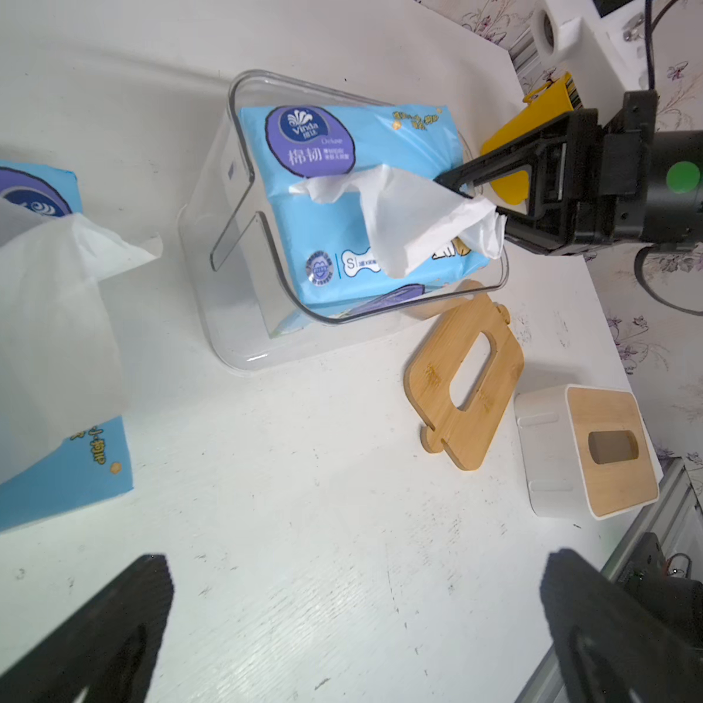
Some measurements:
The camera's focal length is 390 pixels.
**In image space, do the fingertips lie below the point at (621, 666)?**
Nope.

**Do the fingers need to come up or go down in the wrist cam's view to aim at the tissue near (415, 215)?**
Needs to go up.

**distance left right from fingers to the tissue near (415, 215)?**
Looks like 26 mm right.

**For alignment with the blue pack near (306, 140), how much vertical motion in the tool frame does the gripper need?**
86 mm up in the wrist view.

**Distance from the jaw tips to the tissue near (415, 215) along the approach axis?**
Close to 125 mm.

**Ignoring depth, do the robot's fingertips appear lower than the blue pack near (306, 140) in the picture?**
Yep.

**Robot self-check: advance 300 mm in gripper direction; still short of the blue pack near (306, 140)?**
nope

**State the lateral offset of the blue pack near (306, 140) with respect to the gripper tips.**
Roughly 24 mm left.

